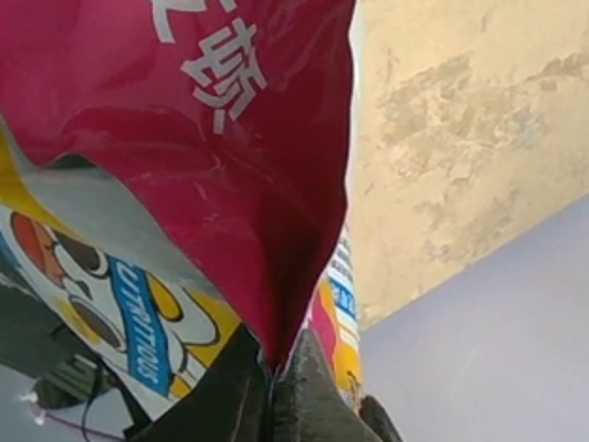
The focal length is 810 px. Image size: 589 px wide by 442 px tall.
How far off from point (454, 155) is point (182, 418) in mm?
642

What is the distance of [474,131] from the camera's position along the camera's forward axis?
0.697m

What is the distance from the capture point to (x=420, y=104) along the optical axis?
626mm

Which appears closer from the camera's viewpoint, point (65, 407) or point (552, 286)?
point (65, 407)

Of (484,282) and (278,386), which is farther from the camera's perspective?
(484,282)

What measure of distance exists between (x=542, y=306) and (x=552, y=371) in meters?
0.074

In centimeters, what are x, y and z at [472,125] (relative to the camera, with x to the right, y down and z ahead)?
(15.3, -8.2, 68.9)

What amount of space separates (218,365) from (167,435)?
2.7cm

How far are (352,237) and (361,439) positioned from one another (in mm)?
654

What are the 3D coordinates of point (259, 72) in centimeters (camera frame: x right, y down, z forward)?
(-0.6, -2.7, 14.7)

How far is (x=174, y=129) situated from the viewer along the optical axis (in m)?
0.147

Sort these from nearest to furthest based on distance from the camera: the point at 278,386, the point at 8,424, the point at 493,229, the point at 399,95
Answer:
the point at 278,386 → the point at 399,95 → the point at 8,424 → the point at 493,229

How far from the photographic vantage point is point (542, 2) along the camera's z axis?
59.6 cm

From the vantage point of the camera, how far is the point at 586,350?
88.0 cm

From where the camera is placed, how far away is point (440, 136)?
0.679 m

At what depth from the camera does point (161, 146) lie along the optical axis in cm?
14.6

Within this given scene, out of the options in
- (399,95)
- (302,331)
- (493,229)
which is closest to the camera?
(302,331)

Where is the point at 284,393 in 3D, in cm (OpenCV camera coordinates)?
(-0.1, 2.3, 10.7)

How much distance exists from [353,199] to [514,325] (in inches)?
12.97

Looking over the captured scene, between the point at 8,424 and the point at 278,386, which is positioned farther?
the point at 8,424

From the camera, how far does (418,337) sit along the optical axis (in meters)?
0.937

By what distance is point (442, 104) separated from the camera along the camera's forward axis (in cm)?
64.0
